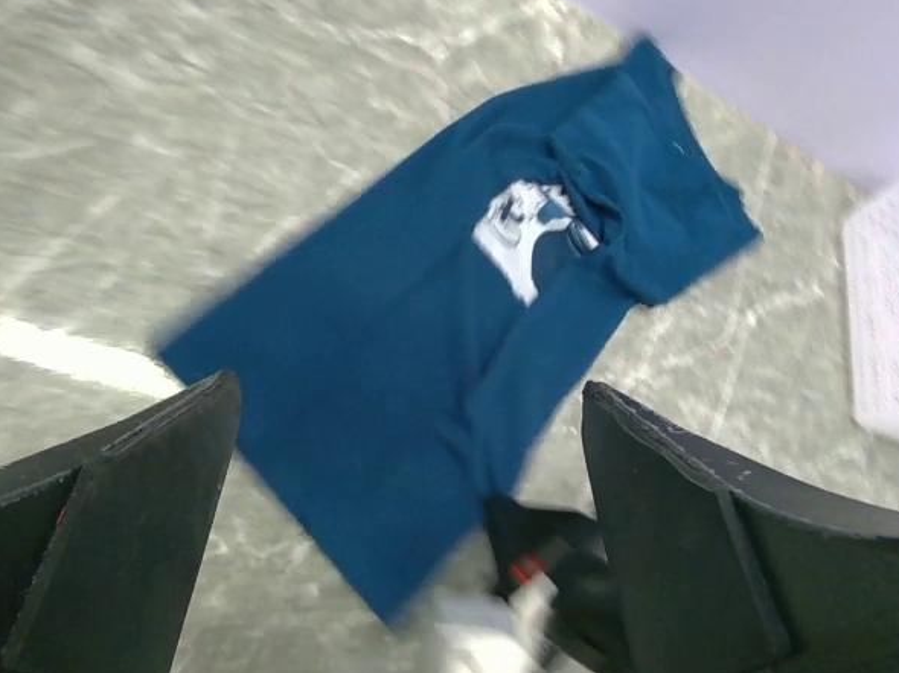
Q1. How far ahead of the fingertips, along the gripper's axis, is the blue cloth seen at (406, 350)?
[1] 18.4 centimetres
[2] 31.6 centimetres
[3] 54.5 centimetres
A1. 1

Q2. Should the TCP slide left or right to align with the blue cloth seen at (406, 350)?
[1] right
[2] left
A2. 2

